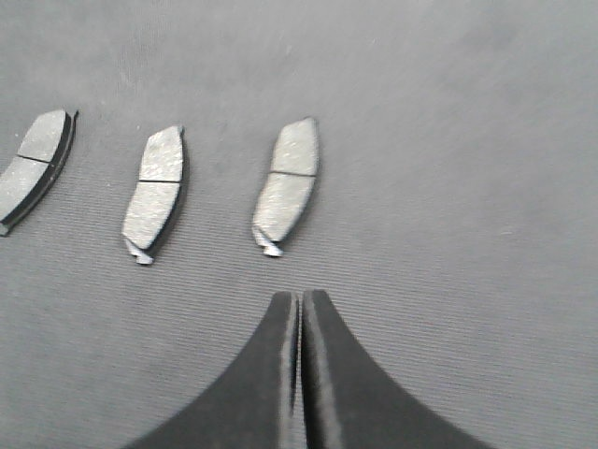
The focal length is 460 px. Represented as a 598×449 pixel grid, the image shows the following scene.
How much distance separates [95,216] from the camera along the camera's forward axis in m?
0.353

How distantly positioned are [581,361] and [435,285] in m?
0.093

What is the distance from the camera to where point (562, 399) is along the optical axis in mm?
276

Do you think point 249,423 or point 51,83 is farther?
point 51,83

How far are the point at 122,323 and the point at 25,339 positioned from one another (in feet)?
0.220

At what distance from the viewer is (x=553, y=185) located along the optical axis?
0.331 meters

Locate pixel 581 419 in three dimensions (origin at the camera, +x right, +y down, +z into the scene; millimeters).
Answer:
(163, 121, 271)

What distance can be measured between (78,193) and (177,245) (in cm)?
9.6

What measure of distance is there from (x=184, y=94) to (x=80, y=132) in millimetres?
90

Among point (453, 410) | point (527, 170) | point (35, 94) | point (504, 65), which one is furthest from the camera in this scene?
point (35, 94)

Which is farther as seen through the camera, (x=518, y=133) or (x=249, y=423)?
(x=518, y=133)

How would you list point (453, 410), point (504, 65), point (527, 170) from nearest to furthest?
point (453, 410), point (527, 170), point (504, 65)

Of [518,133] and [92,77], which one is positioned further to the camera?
[92,77]

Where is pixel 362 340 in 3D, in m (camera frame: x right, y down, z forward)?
(0.040, 0.084, 0.299)

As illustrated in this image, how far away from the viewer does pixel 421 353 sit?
0.960 feet

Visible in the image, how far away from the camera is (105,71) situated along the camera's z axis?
411mm

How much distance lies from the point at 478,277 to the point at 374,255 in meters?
0.069

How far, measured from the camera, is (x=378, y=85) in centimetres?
38.0

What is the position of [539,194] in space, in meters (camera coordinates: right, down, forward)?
(0.168, -0.011, 0.329)

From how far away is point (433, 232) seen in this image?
32.4cm

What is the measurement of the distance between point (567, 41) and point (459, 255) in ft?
0.696

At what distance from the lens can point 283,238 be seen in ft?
1.052

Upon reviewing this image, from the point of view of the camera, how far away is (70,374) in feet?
1.004
